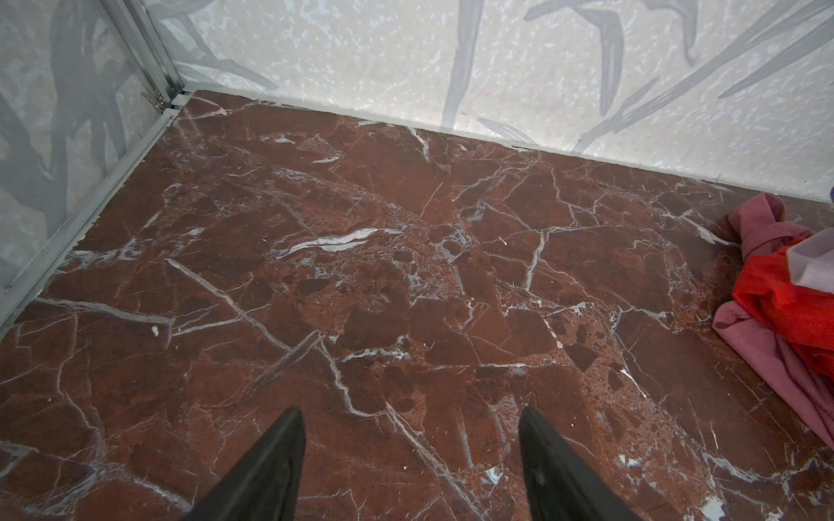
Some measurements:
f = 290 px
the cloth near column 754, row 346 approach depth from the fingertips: 15 centimeters
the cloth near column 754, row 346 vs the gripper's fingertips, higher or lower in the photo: higher
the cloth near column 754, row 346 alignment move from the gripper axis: 33 centimeters to the right, 11 centimeters down
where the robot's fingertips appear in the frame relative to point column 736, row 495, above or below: above
